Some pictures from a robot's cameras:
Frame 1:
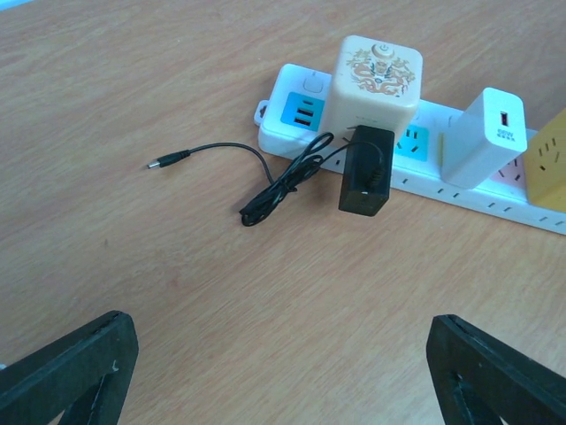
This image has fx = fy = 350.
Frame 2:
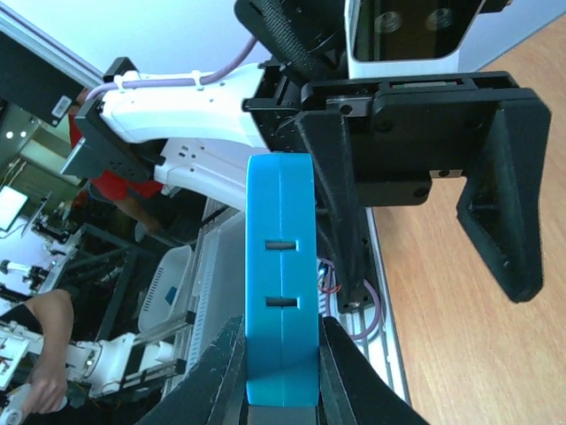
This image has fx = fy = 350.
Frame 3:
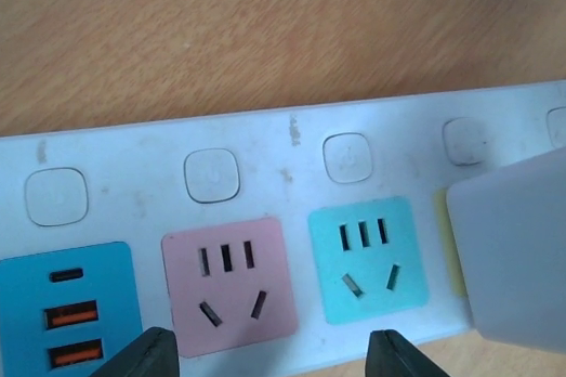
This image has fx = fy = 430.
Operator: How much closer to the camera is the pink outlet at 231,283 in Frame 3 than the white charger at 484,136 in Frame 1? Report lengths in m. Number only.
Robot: 0.100
